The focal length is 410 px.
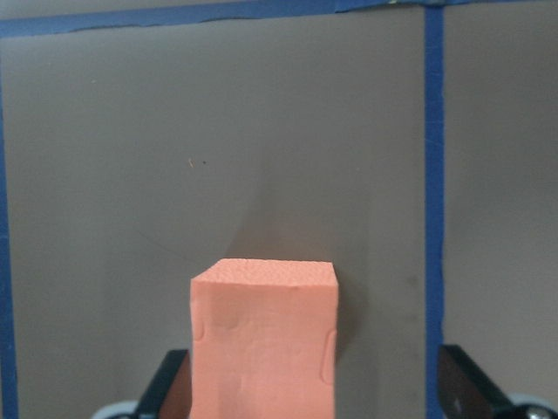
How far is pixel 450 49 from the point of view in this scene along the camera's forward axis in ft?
0.672

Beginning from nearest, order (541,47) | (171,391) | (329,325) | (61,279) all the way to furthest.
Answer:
(171,391) < (329,325) < (541,47) < (61,279)

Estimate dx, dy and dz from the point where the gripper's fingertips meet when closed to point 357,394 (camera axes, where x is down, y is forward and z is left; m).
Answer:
(0.040, 0.055, -0.029)

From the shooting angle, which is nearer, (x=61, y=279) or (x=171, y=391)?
(x=171, y=391)

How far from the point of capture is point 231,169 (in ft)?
0.707

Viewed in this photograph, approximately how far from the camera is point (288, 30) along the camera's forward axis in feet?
0.691

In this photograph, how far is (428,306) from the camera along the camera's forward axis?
0.210 meters

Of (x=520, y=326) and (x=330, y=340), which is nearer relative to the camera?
(x=330, y=340)

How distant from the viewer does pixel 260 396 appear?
159 mm

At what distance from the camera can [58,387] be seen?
227 mm

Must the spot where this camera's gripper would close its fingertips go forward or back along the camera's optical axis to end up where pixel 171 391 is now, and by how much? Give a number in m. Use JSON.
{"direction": "back", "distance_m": 0.040}

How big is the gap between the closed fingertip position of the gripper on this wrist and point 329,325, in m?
0.015

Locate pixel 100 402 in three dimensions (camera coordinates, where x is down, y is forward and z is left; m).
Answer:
(0.107, 0.225, 0.100)

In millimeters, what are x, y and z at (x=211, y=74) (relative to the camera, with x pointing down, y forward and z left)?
(-72, 214, 36)

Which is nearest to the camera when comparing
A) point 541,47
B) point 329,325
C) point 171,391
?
point 171,391

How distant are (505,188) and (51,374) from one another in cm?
26.5

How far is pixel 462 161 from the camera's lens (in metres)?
0.206

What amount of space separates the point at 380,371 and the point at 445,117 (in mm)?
136

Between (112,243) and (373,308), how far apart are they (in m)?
0.145

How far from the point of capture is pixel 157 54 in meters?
0.216

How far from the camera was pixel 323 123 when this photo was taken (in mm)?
211

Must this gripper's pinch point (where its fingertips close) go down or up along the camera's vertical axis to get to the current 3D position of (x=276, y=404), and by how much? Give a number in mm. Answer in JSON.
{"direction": "down", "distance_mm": 18}

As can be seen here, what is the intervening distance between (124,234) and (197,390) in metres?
0.099

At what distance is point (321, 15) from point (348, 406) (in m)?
0.206

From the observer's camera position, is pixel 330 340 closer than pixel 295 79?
Yes

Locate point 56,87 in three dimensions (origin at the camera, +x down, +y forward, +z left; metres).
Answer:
(-0.067, 0.221, 0.122)

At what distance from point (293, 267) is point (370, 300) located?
0.160 feet
